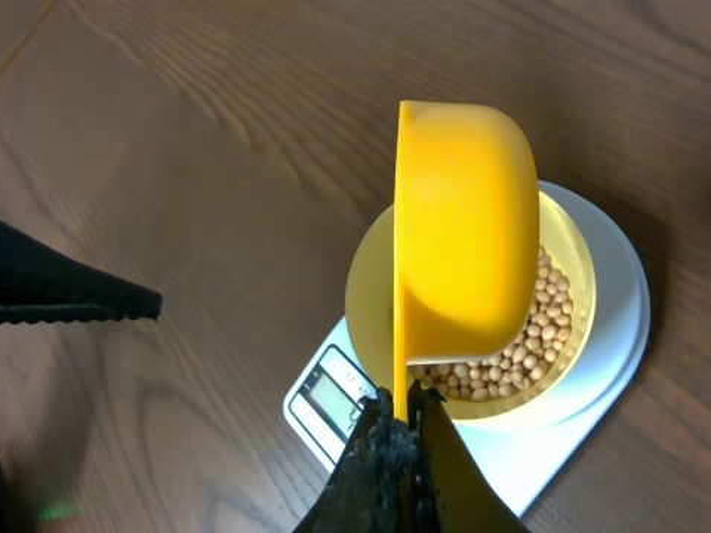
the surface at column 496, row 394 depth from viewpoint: 23.3 centimeters.
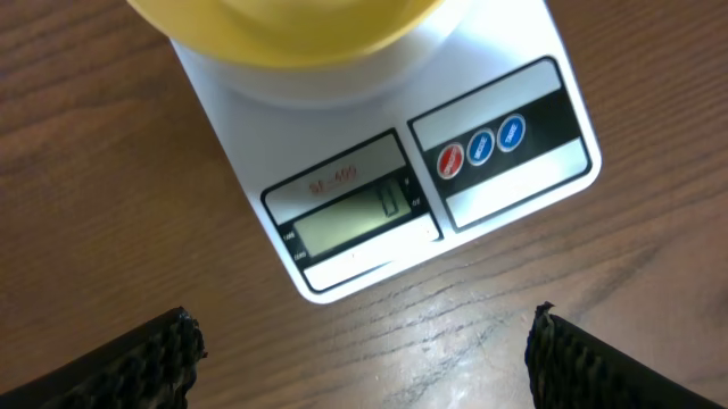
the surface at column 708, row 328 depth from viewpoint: 18.2 centimeters.
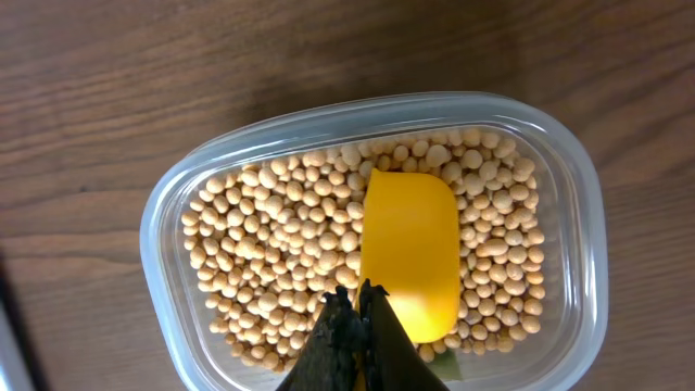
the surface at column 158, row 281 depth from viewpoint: 13.0 centimeters.
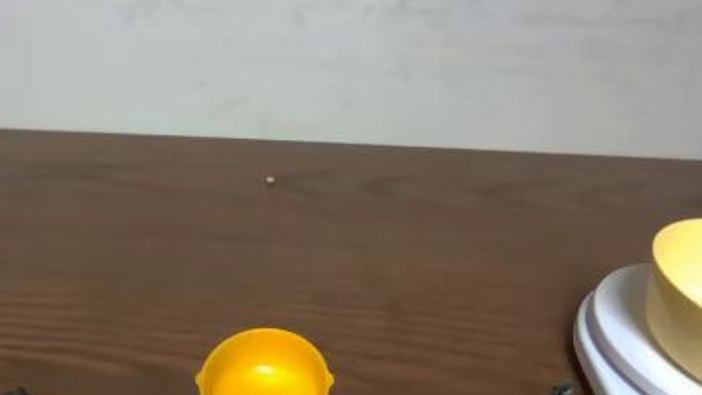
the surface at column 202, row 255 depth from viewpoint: 40.7 centimeters.
